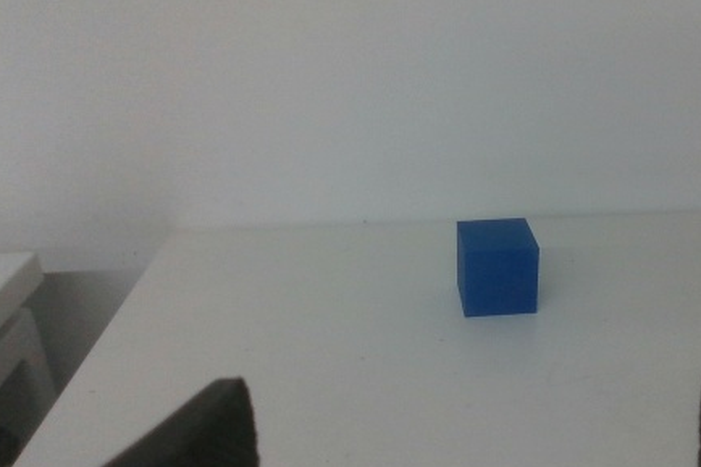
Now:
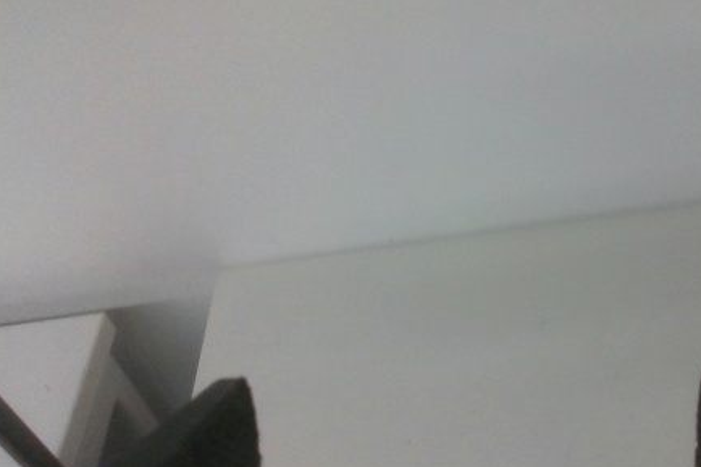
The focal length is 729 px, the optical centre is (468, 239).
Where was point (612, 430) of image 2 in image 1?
[583, 357]
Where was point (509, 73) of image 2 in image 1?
[498, 25]
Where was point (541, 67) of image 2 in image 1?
[530, 22]
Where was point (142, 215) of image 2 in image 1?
[97, 144]
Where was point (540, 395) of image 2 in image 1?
[502, 328]
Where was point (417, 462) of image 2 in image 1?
[351, 373]
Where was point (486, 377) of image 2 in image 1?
[443, 313]
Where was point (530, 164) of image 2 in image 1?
[510, 137]
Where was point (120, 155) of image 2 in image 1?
[90, 65]
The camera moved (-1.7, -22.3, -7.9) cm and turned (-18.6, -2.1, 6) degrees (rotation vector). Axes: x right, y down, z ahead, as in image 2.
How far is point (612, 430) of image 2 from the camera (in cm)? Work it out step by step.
In image 1: (583, 357)
Lens distortion: small
With the camera's turn undone = (583, 357) rotated by (18.6, 2.1, -6) degrees = (610, 104)
Shift in y = 104 - 430 = -326 px
Pixels from centre = 104 - 239 = -135 px
Depth = (focal length * move down - pixels from centre * move ahead) / shift = (729 * (-22.3) - (-135) * (-7.9)) / (-326) = (-16256.7 - 1066.5) / (-326) = -17323.2 / (-326) = 53.1 cm
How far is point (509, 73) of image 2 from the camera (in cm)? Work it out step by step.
In image 1: (498, 25)
Lens distortion: small
With the camera's turn undone = (498, 25) rotated by (18.6, 2.1, -6) degrees = (492, -275)
Shift in y = -275 - 73 = -348 px
Pixels from centre = -275 - 239 = -514 px
Depth = (focal length * move down - pixels from centre * move ahead) / shift = (729 * (-22.3) - (-514) * (-7.9)) / (-348) = (-16256.7 - 4060.6) / (-348) = -20317.3 / (-348) = 58.4 cm
